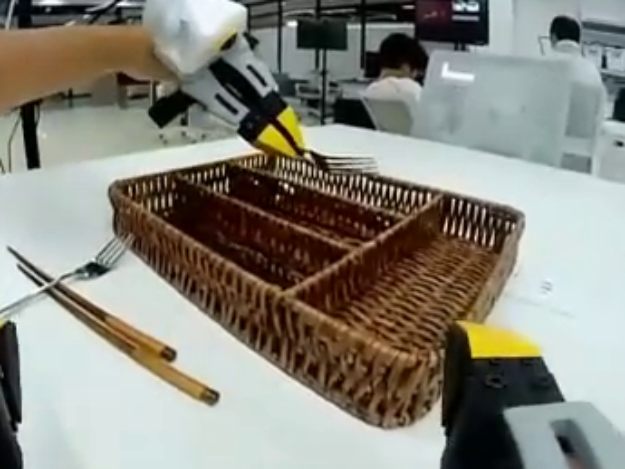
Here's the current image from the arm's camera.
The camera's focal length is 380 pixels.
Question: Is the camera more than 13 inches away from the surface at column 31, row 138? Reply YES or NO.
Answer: YES.

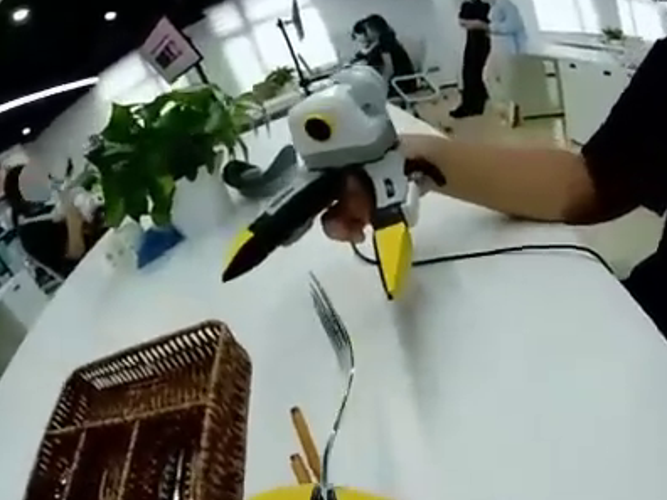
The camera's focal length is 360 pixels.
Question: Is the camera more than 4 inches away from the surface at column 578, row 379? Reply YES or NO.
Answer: YES.

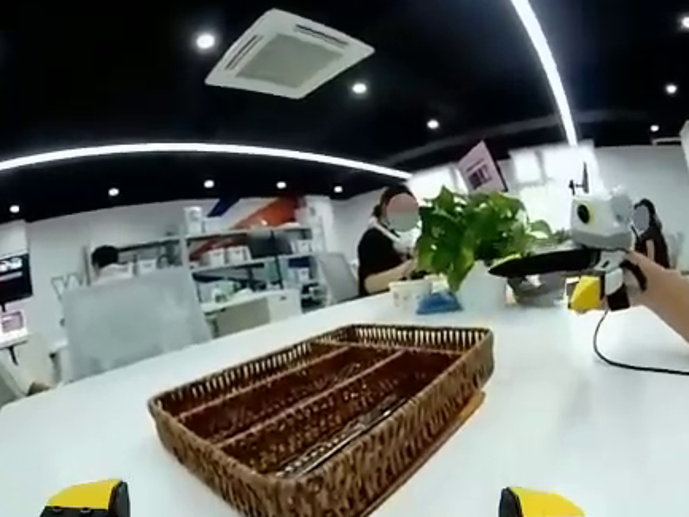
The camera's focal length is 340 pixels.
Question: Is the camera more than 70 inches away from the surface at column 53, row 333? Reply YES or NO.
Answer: YES.

